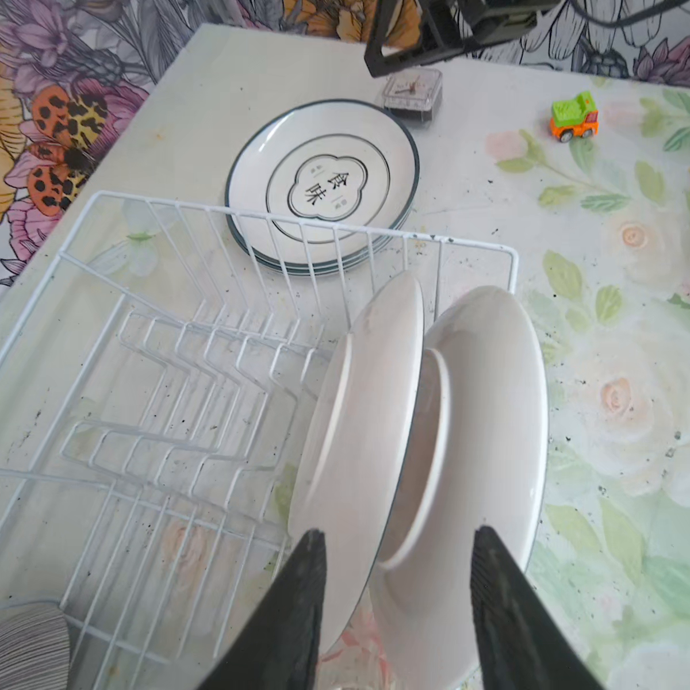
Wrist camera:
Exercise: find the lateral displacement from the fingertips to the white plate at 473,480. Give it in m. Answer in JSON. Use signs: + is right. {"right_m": 0.031}
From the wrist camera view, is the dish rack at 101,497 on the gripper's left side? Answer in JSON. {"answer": true}
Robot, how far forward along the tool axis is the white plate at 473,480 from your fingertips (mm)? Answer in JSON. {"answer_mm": 52}
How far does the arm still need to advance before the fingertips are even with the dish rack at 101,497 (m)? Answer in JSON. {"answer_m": 0.181}
